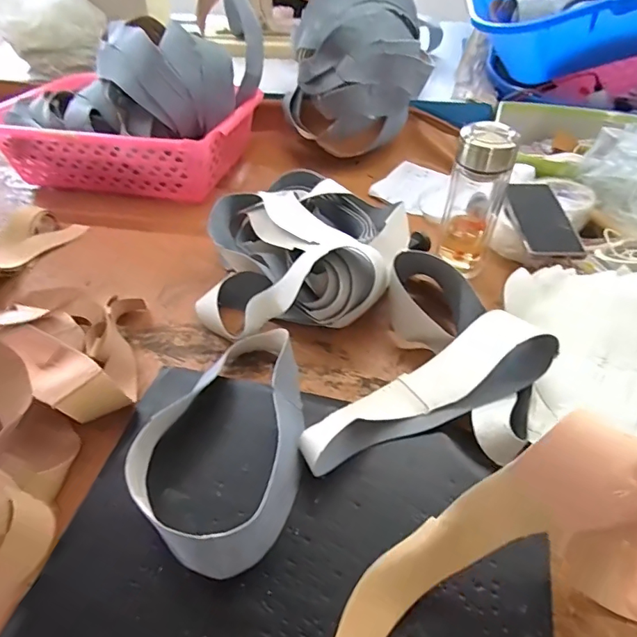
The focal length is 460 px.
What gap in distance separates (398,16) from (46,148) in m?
0.644

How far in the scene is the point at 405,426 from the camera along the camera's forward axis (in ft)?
1.546

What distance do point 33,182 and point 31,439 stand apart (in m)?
0.555

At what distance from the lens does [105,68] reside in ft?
2.401

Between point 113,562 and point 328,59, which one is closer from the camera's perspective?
point 113,562

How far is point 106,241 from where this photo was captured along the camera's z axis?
28.58 inches

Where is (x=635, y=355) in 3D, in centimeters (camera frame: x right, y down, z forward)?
(35.7, 4.1, 51.8)

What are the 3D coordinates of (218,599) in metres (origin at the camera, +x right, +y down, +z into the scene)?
(-0.081, 0.229, 0.375)

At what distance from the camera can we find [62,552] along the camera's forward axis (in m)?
0.397

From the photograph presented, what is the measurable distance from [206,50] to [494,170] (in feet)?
1.543

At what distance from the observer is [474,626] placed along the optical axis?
14.00 inches

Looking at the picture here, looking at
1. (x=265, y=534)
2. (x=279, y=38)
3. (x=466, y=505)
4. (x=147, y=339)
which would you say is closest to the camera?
(x=466, y=505)

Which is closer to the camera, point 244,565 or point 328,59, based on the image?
point 244,565

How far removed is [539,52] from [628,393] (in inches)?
26.83

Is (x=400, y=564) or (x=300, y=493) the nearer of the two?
(x=400, y=564)

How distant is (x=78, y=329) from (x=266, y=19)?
0.909 metres

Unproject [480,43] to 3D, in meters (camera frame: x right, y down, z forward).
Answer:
(0.369, -0.625, 1.049)

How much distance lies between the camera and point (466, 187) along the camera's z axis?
67.3cm

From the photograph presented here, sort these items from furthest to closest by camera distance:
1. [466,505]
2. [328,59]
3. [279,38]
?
1. [279,38]
2. [328,59]
3. [466,505]

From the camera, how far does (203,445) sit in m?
0.471

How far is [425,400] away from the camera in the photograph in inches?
19.03

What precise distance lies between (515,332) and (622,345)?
149mm

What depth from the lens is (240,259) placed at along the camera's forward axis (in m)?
0.615
